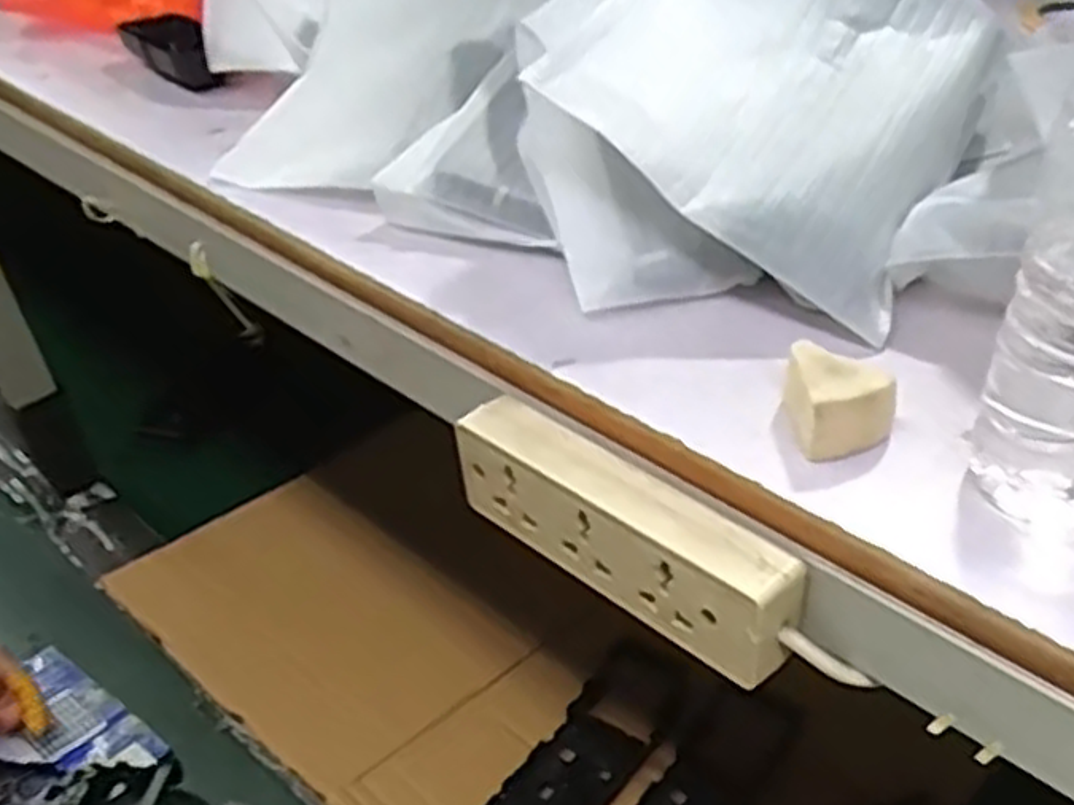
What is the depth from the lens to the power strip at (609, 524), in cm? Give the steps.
Edge pixels: (455, 422), (795, 626)
Actual span across the view ≈ 16.5 cm
Span in pixels = √((795 - 455)² + (626 - 422)²) = 397 px
Focal length ≈ 1010 px
Distance from the camera = focal length × actual span / span in pixels = 1010 × 16.5 / 397 = 42.0 cm
